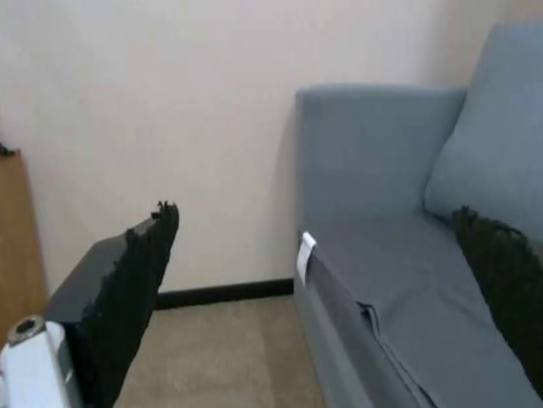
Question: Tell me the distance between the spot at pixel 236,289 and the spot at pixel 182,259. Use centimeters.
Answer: 21 cm

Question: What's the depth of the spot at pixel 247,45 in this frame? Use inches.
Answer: 41 in

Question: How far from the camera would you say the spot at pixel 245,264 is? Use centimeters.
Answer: 118 cm

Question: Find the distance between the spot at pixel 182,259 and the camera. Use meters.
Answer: 1.13 m

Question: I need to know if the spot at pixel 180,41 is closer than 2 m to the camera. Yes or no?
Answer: yes

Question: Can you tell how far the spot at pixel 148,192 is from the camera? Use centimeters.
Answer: 108 cm

